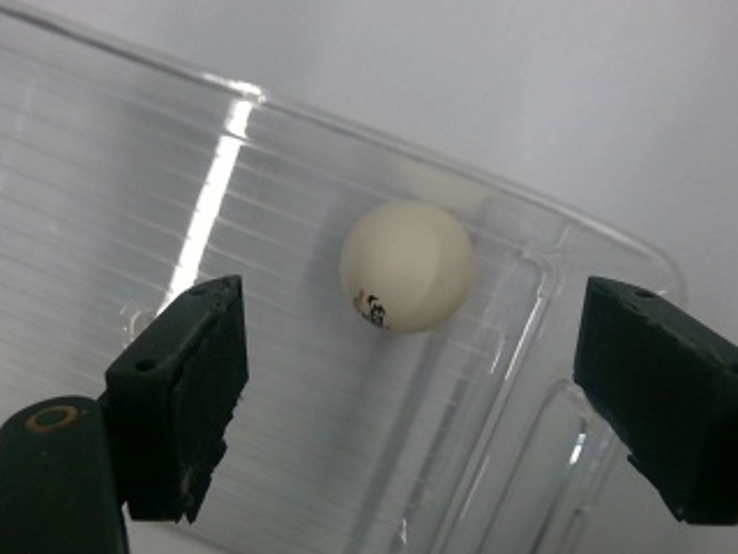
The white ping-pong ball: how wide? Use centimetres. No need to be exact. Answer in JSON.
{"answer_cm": 4}
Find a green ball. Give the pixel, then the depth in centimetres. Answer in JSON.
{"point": null, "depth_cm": null}
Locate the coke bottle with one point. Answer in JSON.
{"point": null}
